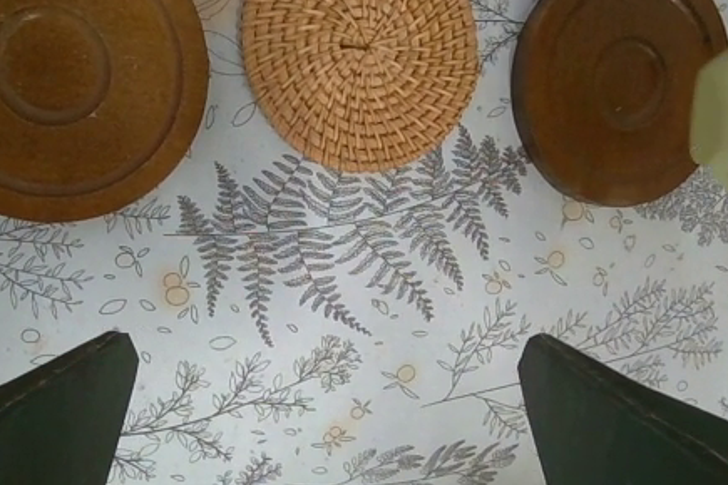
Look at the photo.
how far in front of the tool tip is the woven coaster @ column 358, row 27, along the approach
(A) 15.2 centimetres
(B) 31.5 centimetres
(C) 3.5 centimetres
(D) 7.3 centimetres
A
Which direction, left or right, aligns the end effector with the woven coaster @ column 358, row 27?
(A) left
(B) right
B
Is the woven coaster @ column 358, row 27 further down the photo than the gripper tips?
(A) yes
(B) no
B
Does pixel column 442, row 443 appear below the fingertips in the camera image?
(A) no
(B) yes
B
